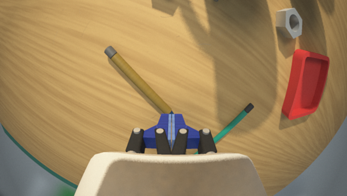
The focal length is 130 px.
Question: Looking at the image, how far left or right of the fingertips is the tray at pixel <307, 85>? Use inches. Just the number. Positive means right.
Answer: 8.4

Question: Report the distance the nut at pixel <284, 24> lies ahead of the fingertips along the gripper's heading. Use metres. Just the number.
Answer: 0.024

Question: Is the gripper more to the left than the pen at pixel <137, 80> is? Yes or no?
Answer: no

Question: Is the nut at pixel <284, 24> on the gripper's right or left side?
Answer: right

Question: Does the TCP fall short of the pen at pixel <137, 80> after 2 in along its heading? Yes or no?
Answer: no

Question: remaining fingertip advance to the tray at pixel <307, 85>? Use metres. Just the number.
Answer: 0.037

